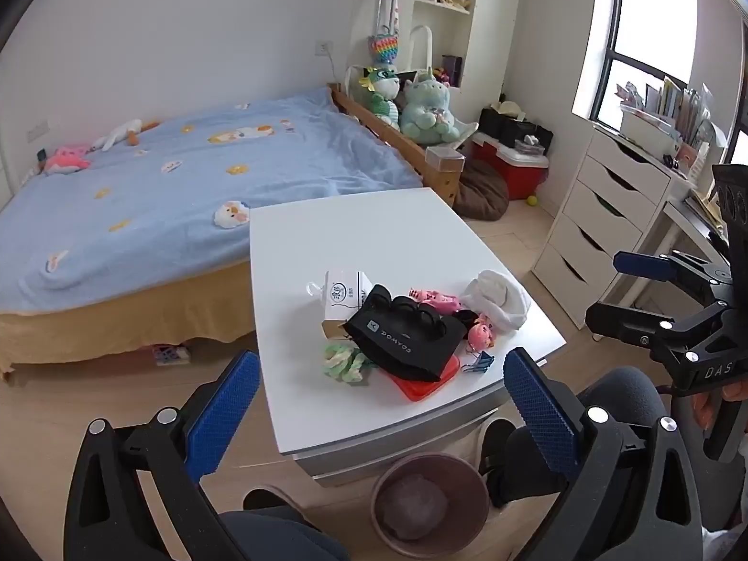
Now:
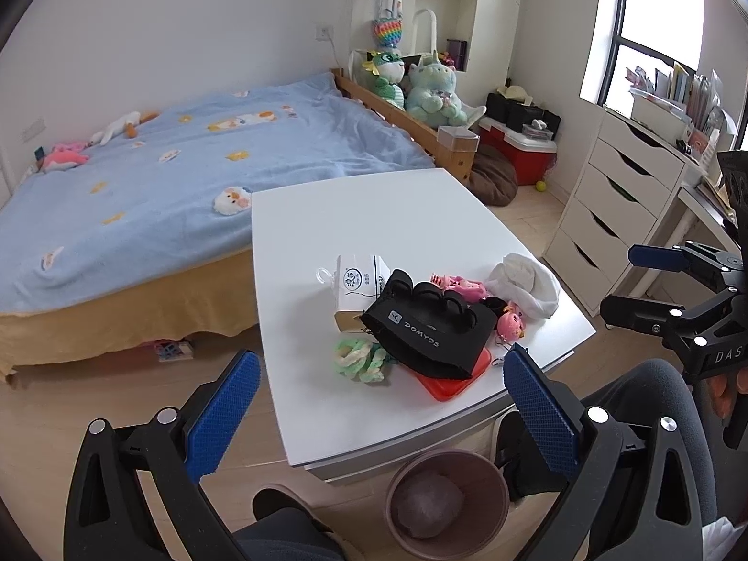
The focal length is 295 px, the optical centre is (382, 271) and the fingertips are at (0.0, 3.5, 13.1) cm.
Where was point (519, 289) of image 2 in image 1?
[490, 303]
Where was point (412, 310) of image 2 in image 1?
[389, 320]
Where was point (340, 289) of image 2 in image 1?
[327, 301]
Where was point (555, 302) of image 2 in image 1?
[524, 315]
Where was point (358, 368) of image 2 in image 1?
[340, 370]
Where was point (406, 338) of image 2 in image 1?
[383, 345]
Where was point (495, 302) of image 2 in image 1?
[467, 315]
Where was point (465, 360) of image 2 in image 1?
[434, 365]
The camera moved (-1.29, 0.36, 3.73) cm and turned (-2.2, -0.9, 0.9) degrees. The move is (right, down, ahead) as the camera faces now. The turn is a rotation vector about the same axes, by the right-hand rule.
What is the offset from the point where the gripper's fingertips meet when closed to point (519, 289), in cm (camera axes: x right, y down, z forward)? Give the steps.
Same point in image 1: (490, 303)
Lens distortion: too large to triangulate
Depth by eye ≈ 27.9 cm
Right of the camera ≈ 14.1 cm
Down from the camera ≈ 1.8 cm
From the fingertips = (right, down, depth) - fingertips = (14.1, 1.8, 27.9) - (0.0, 3.5, 13.1) = (14.1, -1.7, 14.8) cm
Would closing now pinch that exact spot? no
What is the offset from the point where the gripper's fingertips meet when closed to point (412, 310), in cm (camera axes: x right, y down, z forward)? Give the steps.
Same point in image 1: (389, 320)
Lens distortion: small
Corrected for the turn = (389, 320) rotated by (2.2, 0.9, -0.9) degrees = (394, 308)
Shift in x = 394 - 412 = -18 px
Pixels from centre = 394 - 382 = 12 px
Depth = (focal length * move right - pixels from centre * move ahead) / shift = (295 * (-1.29) - 12 * 3.73) / (-18) = (-380.55 - 44.76) / (-18) = -425.31 / (-18) = 23.6 cm
Right of the camera = (x - centre x) * depth / focal length = (412 - 382) * 23.6 / 295 = 2.4 cm
Down from the camera = (y - centre y) * depth / focal length = (310 - 271) * 23.6 / 295 = 3.1 cm
From the fingertips = (right, down, depth) - fingertips = (2.4, 3.1, 23.6) - (0.0, 3.5, 13.1) = (2.4, -0.4, 10.5) cm
Would closing now pinch that exact spot? no
